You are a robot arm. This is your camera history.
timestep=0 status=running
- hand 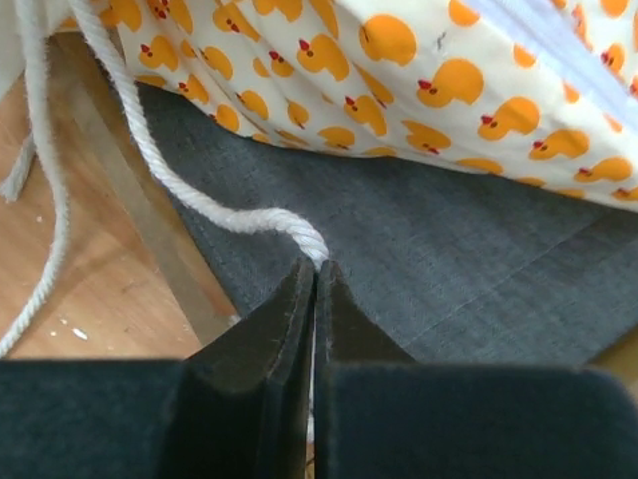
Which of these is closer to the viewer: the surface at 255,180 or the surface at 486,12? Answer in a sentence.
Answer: The surface at 486,12 is closest.
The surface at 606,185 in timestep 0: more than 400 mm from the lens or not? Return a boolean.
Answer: False
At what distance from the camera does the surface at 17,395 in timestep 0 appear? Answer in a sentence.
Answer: That's 33 mm.
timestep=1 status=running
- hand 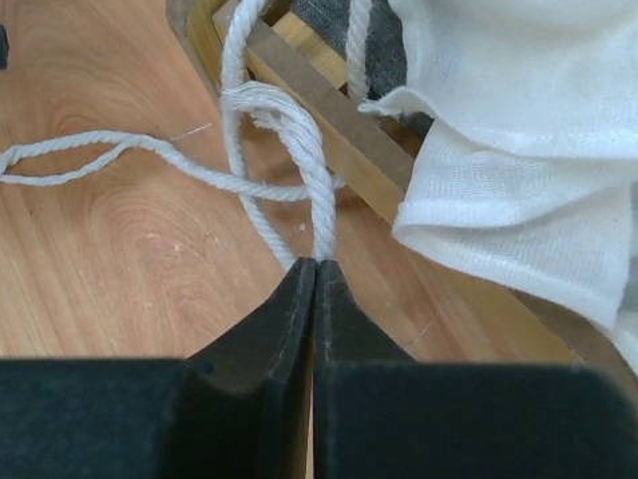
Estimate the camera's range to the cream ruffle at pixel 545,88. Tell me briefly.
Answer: Looks like 119 mm.
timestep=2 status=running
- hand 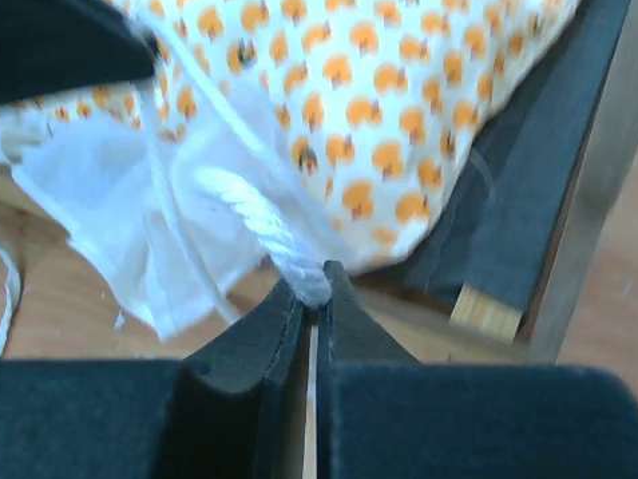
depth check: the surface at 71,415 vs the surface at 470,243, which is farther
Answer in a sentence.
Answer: The surface at 470,243 is the more distant one.
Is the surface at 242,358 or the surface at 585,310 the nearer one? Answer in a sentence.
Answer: I'd say the surface at 242,358.
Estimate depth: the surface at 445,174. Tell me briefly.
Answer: About 244 mm from the camera.
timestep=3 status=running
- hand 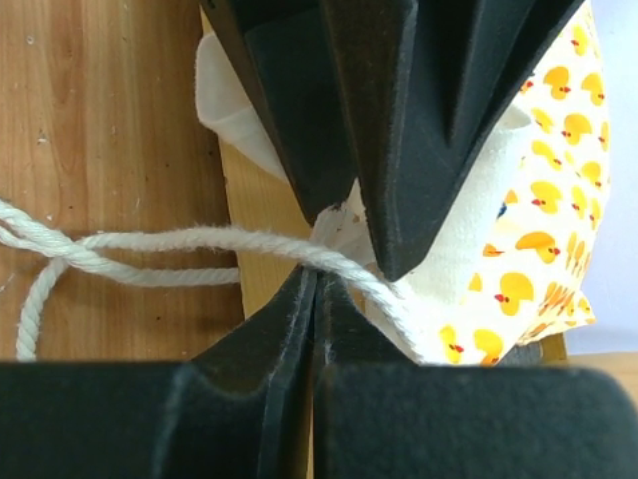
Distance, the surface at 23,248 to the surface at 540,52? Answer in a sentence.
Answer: It comes to 172 mm.
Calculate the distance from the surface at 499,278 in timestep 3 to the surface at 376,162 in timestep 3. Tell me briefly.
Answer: ~97 mm
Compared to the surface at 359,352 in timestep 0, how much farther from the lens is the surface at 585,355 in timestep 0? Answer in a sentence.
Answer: I'd say 137 mm.
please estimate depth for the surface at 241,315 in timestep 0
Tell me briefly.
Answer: About 220 mm from the camera.
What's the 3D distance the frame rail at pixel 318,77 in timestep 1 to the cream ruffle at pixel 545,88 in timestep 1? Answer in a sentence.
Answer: That's roughly 62 mm.
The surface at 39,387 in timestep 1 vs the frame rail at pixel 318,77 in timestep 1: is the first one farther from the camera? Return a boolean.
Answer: False
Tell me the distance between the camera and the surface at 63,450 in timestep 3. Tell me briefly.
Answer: 31 mm.
